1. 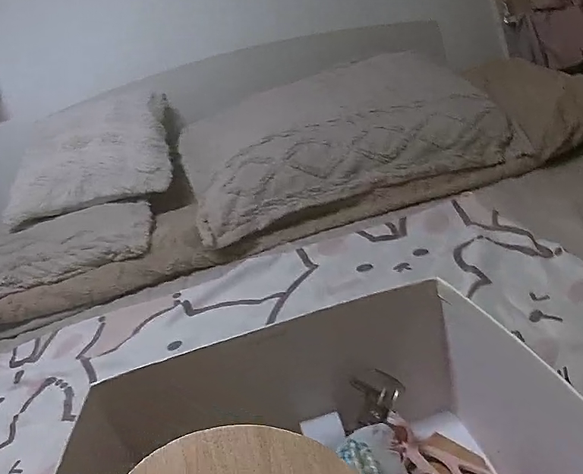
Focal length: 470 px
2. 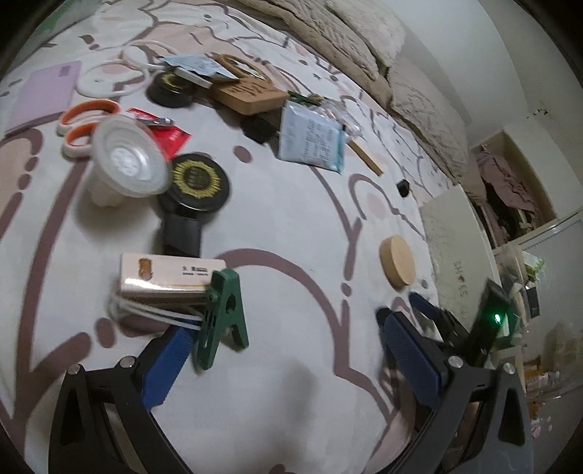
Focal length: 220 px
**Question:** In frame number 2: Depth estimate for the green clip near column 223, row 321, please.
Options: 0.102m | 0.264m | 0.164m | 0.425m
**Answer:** 0.102m

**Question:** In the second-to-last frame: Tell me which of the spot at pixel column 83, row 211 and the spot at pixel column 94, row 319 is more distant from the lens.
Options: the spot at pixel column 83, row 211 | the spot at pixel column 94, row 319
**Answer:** the spot at pixel column 83, row 211

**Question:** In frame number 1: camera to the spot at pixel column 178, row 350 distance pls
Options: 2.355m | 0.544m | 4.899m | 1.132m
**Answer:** 0.544m

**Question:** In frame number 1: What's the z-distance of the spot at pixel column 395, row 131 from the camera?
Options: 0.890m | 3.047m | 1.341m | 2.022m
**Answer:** 0.890m

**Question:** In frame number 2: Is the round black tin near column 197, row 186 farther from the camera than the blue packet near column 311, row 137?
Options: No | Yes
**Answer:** No

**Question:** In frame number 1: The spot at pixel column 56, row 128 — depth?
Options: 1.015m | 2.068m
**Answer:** 1.015m

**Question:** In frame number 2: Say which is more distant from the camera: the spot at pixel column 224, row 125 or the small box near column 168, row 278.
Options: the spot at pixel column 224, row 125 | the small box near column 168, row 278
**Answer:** the spot at pixel column 224, row 125

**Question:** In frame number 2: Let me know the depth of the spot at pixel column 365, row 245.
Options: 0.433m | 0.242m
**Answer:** 0.242m

